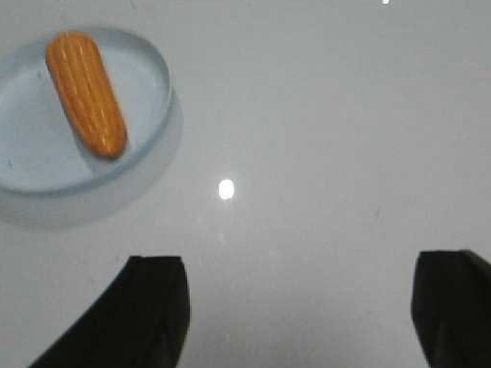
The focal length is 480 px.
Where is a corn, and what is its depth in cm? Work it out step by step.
Pixel: (76, 67)
Edge pixels: (62, 104), (110, 87)
Span in the image = √((110 − 62)² + (104 − 87)²) = 51 px
True span ≈ 4.1 cm
Distance from the camera = focal length × true span / span in the image = 480 × 4.1 / 51 = 38.6 cm
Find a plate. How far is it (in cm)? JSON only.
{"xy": [35, 154], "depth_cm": 41.7}
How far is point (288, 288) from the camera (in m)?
0.343
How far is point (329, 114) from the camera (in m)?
0.433
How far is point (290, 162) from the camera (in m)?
0.404
